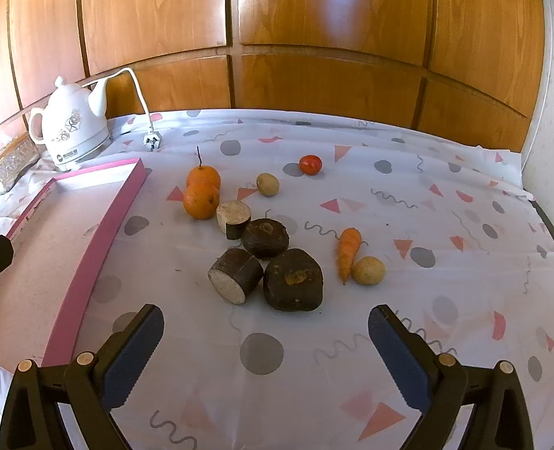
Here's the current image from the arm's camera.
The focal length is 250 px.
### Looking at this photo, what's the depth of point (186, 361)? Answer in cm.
About 14.4 centimetres.

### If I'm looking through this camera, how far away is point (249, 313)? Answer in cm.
About 17.8 centimetres.

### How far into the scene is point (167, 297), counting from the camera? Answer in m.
About 0.181 metres.

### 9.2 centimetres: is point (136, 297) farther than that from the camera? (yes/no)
Yes.

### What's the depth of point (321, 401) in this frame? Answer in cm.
About 12.8 centimetres.

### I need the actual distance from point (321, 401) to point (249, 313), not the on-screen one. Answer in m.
About 0.084 metres.

